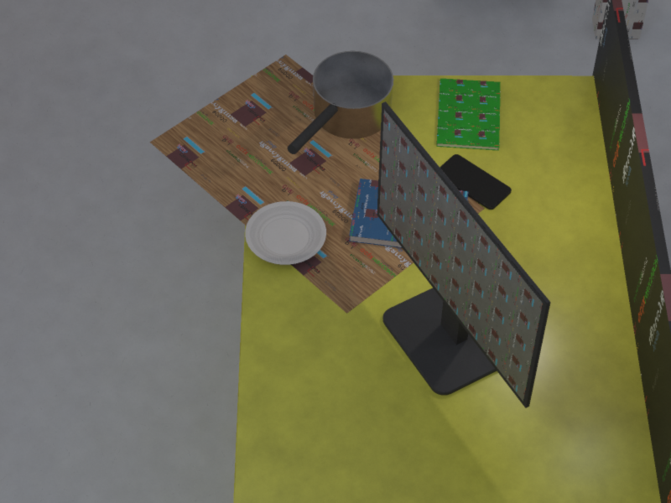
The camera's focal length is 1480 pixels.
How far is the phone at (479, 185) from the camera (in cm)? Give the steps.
Real size: about 14.9 cm
Opposite edges: (444, 162), (502, 200)
Size in pixels = sqrt((502 - 444)^2 + (200 - 162)^2) = 69 px
Distance = focal length * real size / size in pixels = 1480 * 14.9 / 69 = 319.6 cm
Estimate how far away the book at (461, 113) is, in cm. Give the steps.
Real size: about 12.9 cm
Opposite edges: (439, 112), (499, 115)
Size in pixels = sqrt((499 - 439)^2 + (115 - 112)^2) = 60 px
Distance = focal length * real size / size in pixels = 1480 * 12.9 / 60 = 318.2 cm
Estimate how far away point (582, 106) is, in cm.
319.3
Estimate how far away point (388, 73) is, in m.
3.13
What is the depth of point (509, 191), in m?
3.03
